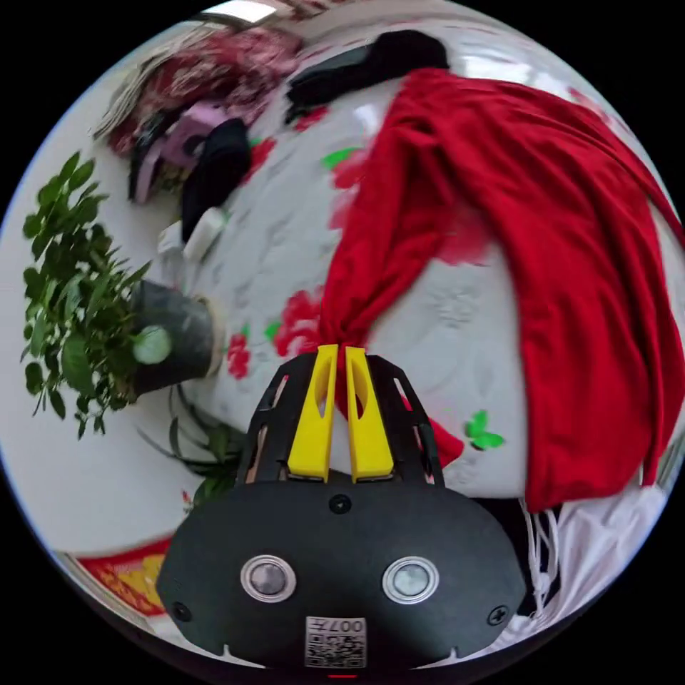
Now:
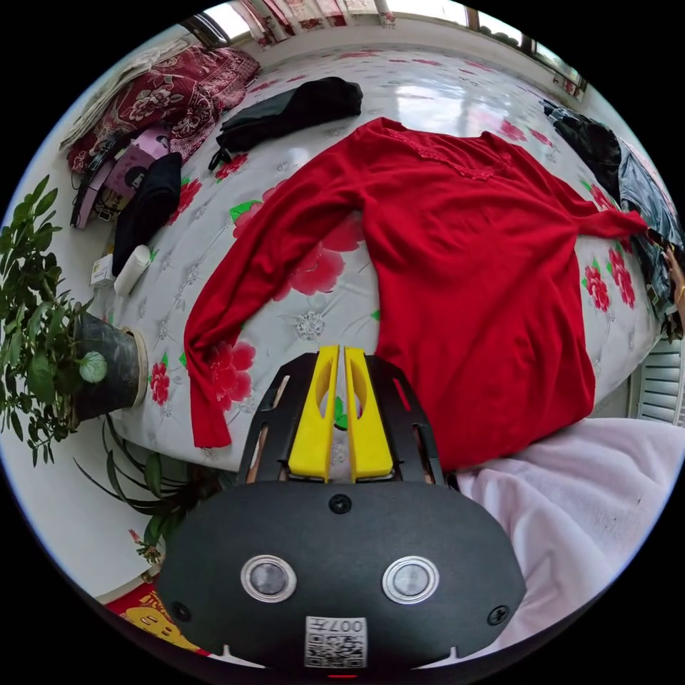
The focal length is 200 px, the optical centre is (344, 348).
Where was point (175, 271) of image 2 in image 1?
[255, 233]
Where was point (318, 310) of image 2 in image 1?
[461, 282]
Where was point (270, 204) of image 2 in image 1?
[378, 149]
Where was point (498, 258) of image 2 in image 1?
out of view
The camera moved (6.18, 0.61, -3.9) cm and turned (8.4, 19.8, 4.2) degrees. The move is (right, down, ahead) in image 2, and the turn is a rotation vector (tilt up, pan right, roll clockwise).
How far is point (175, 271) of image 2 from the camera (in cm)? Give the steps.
In image 1: (255, 233)
Lens distortion: too large to triangulate
Depth: about 25.3 cm
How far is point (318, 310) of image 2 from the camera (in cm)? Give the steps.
In image 1: (461, 282)
Lens distortion: too large to triangulate
Depth: about 20.3 cm
